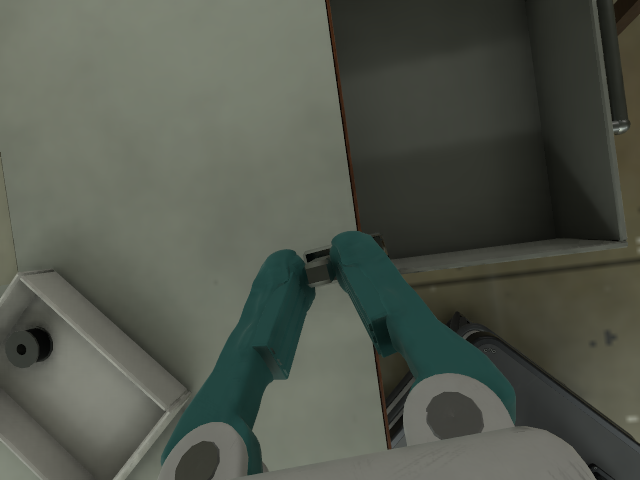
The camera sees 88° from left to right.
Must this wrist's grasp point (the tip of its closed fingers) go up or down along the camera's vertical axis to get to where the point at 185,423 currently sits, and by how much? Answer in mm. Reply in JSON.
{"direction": "down", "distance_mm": 33}

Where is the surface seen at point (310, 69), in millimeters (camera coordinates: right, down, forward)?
(-5, -87, 168)

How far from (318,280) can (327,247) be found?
29 mm

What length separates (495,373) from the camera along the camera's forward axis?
2.52 inches

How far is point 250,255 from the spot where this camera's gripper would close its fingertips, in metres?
0.065

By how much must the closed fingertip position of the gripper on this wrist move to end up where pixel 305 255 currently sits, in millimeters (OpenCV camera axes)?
(-7, -3, 14)

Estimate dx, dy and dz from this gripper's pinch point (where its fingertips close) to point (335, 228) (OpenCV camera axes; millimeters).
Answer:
(7, -15, 46)

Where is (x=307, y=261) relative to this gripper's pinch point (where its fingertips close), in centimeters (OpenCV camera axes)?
(-0.6, 0.0, 1.4)

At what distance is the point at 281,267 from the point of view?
10.9 centimetres

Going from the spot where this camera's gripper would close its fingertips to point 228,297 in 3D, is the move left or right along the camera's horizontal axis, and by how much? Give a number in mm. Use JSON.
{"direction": "left", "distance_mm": 50}

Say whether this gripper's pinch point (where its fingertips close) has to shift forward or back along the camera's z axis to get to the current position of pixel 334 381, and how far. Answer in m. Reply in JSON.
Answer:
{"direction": "forward", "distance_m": 0.049}

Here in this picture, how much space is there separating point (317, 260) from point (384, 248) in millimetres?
32

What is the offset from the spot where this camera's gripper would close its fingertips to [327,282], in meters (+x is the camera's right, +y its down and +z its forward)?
(0.002, 0.005, -0.013)

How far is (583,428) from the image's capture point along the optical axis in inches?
24.85

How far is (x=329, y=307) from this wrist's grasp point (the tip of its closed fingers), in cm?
5.5

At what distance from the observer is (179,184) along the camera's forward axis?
18.0 cm

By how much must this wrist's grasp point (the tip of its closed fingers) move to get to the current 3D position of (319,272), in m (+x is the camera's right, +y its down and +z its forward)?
(-0.001, 0.001, -0.014)

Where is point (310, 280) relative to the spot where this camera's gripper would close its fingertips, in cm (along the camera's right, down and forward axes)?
(-0.4, 0.4, -1.4)

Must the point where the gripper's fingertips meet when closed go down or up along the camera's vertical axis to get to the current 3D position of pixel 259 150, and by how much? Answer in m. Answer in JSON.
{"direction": "up", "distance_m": 0.056}
